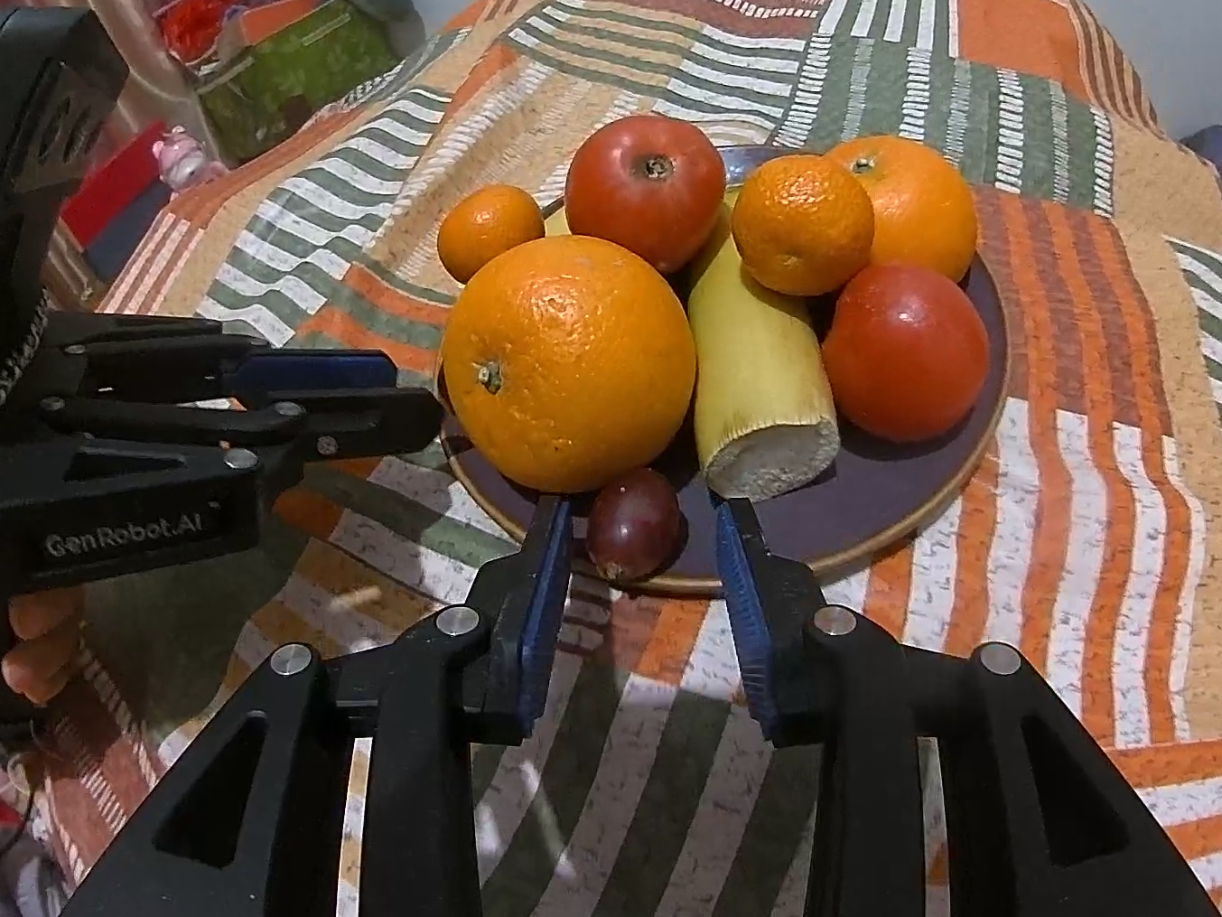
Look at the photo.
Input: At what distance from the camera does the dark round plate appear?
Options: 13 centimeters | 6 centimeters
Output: 13 centimeters
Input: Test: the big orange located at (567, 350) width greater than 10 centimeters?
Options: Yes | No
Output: No
